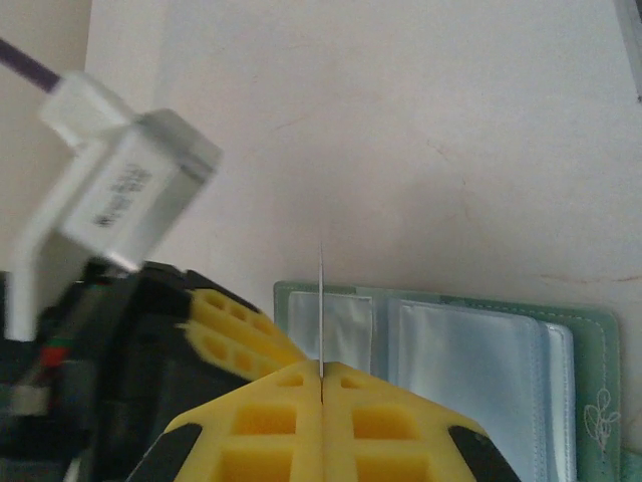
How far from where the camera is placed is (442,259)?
6.35 inches

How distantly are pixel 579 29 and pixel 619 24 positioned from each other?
0.42 inches

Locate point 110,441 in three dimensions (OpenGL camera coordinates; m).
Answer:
(-0.068, -0.065, -0.127)

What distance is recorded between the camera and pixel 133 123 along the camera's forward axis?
105mm

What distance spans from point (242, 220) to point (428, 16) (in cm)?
16.0

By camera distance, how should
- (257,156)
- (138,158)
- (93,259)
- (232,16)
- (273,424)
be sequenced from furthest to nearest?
(232,16)
(257,156)
(93,259)
(138,158)
(273,424)

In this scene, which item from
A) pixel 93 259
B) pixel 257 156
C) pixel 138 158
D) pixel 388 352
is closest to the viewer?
pixel 138 158

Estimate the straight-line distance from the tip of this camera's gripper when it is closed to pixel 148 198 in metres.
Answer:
0.068

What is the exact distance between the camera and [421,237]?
168mm

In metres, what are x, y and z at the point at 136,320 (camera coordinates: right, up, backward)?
(-0.067, -0.029, -0.144)

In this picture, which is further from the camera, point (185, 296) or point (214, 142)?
point (214, 142)

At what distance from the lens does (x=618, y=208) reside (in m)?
0.120

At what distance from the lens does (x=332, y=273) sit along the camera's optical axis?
0.205 metres

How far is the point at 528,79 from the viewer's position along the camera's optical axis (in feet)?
0.458

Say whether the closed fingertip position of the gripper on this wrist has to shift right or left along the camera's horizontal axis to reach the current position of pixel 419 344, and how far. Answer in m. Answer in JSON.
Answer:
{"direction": "right", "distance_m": 0.042}

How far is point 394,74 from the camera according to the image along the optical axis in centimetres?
18.0

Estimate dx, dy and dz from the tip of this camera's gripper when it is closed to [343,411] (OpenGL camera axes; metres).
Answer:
(0.003, 0.004, 0.026)

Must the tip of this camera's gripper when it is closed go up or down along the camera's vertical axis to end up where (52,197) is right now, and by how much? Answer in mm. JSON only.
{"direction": "up", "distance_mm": 46}

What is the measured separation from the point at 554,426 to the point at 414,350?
0.056 metres

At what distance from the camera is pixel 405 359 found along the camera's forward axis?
6.78 inches

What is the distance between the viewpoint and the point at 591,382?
0.124 metres

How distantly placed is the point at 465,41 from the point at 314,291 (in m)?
0.136

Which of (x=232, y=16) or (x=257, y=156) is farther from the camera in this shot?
(x=232, y=16)

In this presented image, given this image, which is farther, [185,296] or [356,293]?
[356,293]

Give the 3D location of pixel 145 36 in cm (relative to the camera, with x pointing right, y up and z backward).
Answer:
(-17.7, 20.8, -39.8)

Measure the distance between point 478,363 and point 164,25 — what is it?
0.389 m

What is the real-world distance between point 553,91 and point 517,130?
0.052ft
